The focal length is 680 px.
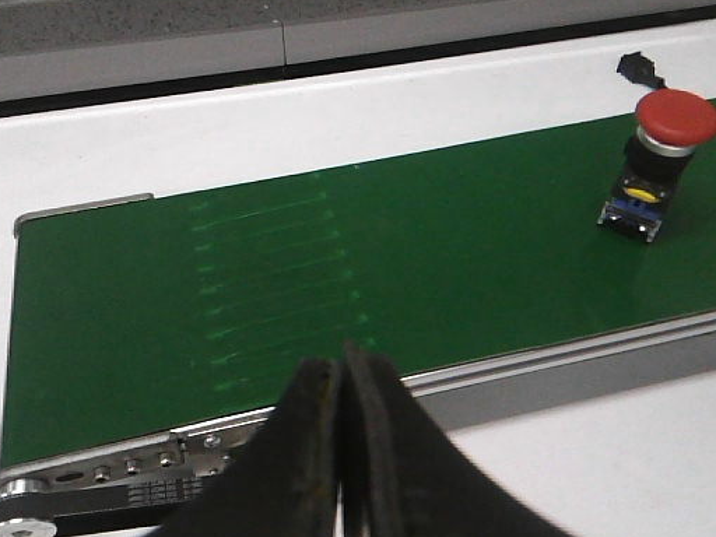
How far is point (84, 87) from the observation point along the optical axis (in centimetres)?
55.8

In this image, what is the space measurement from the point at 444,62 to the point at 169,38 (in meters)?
0.234

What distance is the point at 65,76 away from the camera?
21.41 inches

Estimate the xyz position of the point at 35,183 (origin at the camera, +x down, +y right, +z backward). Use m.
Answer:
(-0.063, -0.240, -0.505)

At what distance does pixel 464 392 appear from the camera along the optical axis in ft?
1.164

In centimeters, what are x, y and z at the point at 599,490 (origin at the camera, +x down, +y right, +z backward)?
(11.7, 12.7, -37.3)

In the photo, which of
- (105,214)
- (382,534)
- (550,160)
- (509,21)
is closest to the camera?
(382,534)

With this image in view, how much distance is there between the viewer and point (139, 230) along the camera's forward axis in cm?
38.8

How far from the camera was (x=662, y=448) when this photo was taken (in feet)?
1.266

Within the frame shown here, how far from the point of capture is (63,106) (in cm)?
55.9

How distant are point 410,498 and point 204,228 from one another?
334 mm

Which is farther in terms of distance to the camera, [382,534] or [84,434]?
[84,434]

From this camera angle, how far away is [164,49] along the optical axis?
0.544 meters

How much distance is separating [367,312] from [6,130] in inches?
14.41

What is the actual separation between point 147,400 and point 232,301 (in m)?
0.066

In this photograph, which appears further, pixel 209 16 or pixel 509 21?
pixel 509 21

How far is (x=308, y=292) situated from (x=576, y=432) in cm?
17.0

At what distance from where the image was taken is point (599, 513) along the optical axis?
1.197ft

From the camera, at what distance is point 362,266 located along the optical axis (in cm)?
37.2

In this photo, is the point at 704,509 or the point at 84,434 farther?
the point at 704,509

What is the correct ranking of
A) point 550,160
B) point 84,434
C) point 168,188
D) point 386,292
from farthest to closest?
1. point 168,188
2. point 550,160
3. point 386,292
4. point 84,434

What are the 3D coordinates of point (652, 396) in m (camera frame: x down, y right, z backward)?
(0.073, 0.169, -0.405)

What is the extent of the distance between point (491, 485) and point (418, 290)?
288 millimetres
